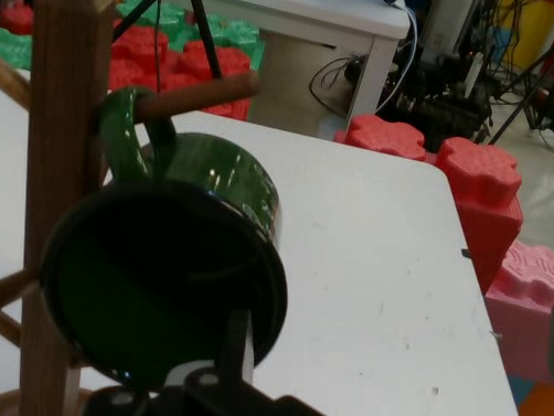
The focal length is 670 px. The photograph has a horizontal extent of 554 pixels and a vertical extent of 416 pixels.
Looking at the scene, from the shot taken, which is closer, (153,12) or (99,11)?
(99,11)

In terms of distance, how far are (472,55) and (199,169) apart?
85.63 inches

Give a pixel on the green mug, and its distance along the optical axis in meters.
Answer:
(170, 278), 0.312 meters

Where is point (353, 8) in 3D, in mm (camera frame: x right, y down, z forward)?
(158, -412, 1382)

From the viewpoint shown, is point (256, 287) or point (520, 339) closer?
point (256, 287)

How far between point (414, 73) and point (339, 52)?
2.637ft

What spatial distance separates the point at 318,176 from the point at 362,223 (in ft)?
0.317

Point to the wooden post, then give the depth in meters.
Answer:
[41, 194], 0.256 meters

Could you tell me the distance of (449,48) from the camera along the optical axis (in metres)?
2.221

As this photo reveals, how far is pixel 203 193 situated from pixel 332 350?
36.2cm

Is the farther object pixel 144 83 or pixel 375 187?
pixel 144 83

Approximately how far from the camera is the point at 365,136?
1.018 m

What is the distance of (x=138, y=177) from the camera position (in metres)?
0.231

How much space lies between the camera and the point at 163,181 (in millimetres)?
228

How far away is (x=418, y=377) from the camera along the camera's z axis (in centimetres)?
55.4

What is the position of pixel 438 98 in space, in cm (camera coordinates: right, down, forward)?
(53.4, -36.2, 221.5)

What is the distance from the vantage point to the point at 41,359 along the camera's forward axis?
30.9 cm

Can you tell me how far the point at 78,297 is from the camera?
26.2cm

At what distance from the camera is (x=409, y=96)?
2188mm
